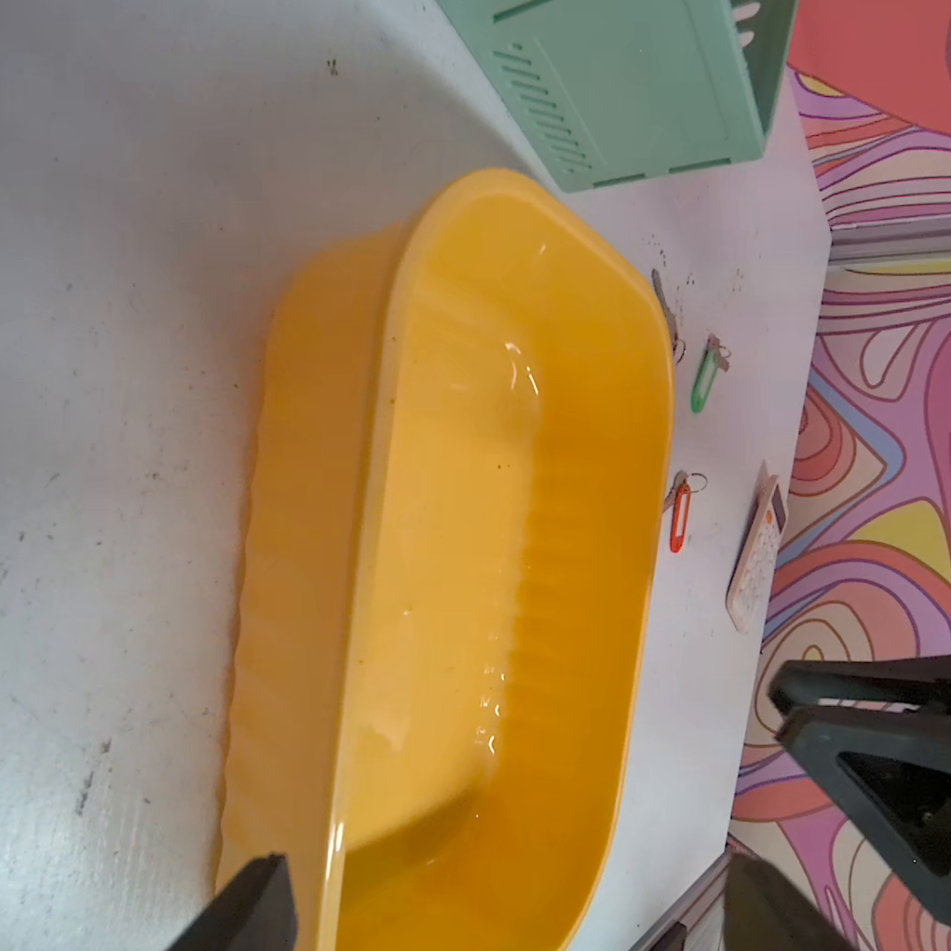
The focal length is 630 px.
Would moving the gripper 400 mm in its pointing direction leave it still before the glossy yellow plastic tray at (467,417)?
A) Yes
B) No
B)
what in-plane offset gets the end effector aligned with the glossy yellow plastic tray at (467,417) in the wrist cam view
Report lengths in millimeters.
Left 14 mm, up 17 mm.
